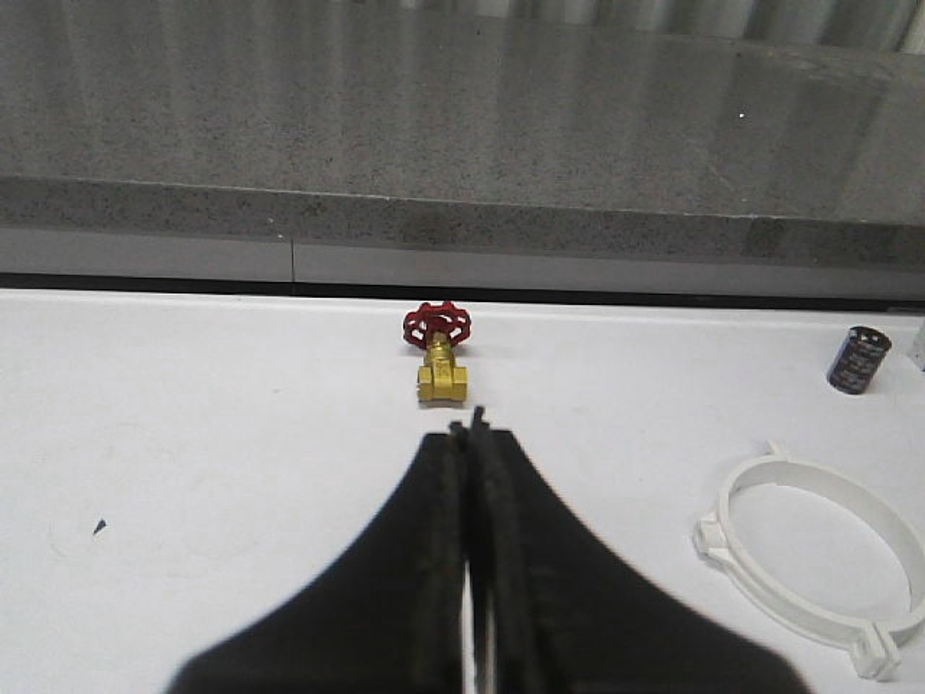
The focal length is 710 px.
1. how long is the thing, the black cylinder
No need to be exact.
In real life, the black cylinder is about 2 in long.
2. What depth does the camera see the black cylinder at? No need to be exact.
Relative to the camera, the black cylinder sits at a depth of 21 in.
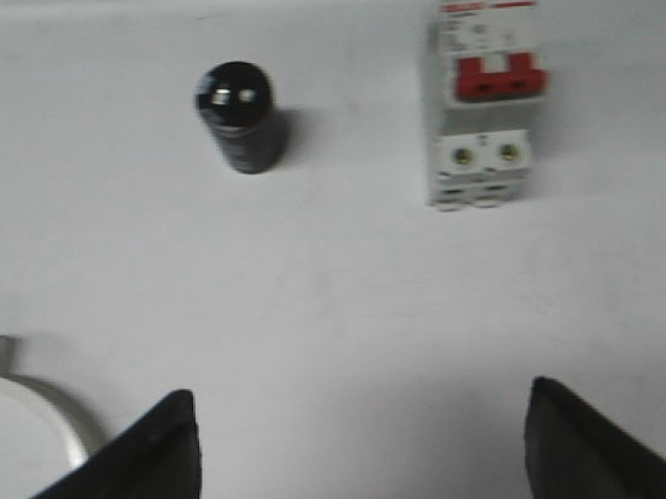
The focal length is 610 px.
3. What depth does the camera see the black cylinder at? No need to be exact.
Relative to the camera, the black cylinder sits at a depth of 9 in.
